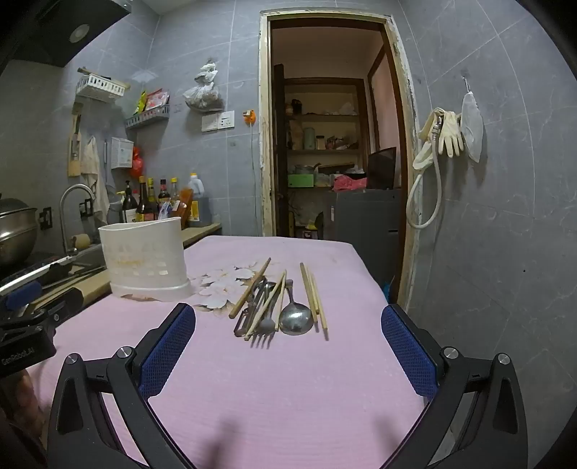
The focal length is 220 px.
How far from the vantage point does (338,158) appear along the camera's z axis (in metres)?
2.137

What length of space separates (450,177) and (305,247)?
0.747 m

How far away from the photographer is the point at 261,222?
3.403 feet

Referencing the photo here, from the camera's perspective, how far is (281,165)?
5.840 ft

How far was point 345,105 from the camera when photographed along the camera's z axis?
1962mm

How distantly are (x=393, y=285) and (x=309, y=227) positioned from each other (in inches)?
45.13

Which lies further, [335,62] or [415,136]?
[335,62]

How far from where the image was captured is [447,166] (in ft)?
2.487

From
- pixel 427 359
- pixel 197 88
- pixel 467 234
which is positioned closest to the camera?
pixel 427 359

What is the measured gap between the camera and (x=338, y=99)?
78.77 inches

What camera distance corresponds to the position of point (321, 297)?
331 millimetres

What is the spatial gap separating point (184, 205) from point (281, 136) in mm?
1229

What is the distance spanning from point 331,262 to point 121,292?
432 millimetres

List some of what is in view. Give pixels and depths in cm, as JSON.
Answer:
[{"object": "spoon", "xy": [295, 318], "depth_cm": 26.5}, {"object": "fork", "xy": [265, 324], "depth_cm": 26.6}]

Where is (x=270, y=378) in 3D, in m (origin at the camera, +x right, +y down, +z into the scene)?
(-0.014, 0.128, 0.178)

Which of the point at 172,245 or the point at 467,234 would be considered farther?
the point at 467,234

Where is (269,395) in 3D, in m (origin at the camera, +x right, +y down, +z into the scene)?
(-0.014, 0.133, 0.157)

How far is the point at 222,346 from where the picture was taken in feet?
0.728
